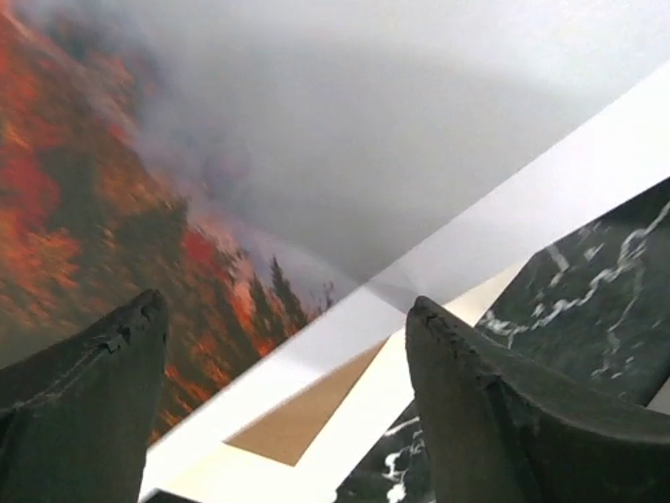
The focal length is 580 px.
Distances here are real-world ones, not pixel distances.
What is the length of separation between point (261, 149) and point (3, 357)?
0.154 meters

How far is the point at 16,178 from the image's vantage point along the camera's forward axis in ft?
0.609

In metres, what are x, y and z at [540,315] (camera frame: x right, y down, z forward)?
(0.076, 0.023, 0.221)

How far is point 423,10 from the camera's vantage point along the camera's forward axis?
14.9 centimetres

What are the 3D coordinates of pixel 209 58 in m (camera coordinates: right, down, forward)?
(-0.036, -0.055, 0.160)

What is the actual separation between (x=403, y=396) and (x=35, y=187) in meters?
0.163

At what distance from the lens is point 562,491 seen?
0.066m

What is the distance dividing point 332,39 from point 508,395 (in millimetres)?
107

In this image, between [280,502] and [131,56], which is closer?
[131,56]

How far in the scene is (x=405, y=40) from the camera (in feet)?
0.501

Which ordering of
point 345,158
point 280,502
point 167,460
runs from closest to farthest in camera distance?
point 345,158 < point 167,460 < point 280,502

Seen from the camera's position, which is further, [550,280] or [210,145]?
[550,280]

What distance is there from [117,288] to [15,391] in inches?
5.15

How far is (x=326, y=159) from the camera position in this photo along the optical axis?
173mm

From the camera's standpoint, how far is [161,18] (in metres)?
0.155

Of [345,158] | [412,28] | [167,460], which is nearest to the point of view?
[412,28]

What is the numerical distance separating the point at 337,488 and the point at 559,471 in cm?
23.8

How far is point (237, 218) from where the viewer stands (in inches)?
7.41

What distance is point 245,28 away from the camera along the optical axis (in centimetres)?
15.5

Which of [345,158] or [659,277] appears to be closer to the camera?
[345,158]

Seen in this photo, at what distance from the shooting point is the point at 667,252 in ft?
0.672

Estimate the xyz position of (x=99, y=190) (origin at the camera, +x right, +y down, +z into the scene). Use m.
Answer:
(-0.078, -0.020, 0.186)
